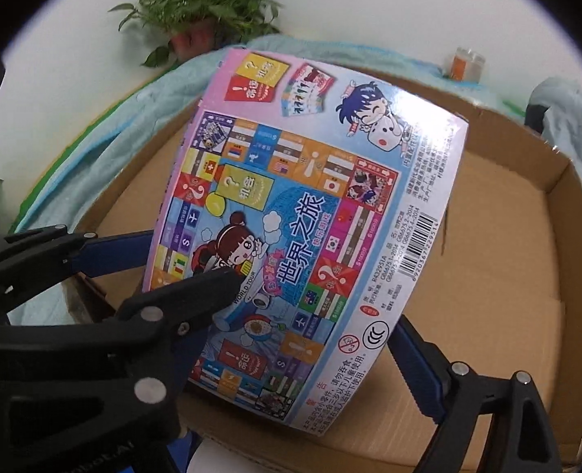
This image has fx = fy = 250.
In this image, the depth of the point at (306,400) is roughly 9.5 centimeters.
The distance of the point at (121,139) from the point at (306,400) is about 39.3 centimeters.
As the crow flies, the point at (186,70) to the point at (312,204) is 52.6 centimeters.
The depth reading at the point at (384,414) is 11.3 centimeters.
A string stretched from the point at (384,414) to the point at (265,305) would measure 10.4 centimeters.
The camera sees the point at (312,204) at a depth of 9.0 centimeters.
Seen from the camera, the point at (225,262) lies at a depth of 9.6 centimeters.
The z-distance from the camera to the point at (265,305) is 9.5 centimeters.
